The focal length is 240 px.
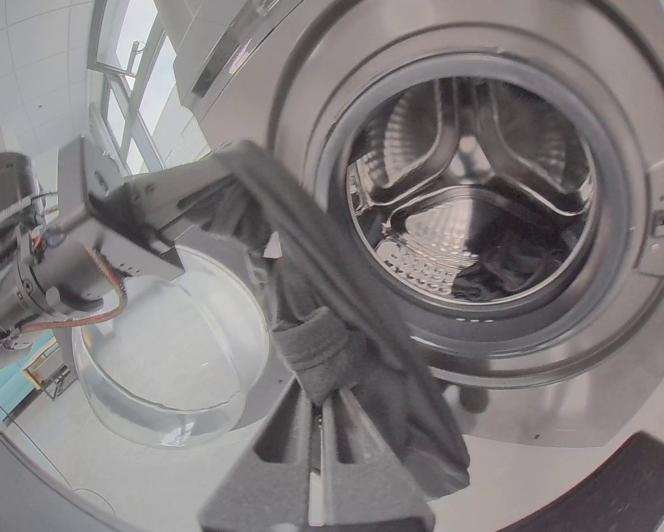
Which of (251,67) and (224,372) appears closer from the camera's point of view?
(251,67)

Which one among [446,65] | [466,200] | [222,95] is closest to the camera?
[446,65]

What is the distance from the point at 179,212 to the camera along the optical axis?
108 mm

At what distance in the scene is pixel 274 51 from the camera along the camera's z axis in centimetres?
16.3

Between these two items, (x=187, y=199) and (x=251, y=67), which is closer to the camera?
(x=187, y=199)

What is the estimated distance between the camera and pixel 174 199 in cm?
10.2

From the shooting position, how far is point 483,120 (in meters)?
0.32

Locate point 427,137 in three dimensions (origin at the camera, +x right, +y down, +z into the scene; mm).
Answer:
(190, -244, 403)

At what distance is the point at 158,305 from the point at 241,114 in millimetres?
269

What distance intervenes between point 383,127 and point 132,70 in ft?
8.15

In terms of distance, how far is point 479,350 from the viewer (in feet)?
0.85

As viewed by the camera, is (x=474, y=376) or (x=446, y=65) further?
(x=474, y=376)

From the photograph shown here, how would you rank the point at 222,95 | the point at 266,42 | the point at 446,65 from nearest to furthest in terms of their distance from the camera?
the point at 446,65
the point at 266,42
the point at 222,95

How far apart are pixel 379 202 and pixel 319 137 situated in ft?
1.18

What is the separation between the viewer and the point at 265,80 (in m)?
0.19

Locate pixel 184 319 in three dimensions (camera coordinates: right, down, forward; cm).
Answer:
(-19.9, 7.7, 28.3)

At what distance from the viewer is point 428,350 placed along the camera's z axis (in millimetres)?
328

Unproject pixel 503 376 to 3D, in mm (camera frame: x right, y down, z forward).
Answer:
(234, 152, 268)

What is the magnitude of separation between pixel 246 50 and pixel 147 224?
0.21m

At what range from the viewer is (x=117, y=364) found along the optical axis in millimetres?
263

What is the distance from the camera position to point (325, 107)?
195mm

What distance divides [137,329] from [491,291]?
0.53m

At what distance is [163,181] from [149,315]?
25.9 centimetres
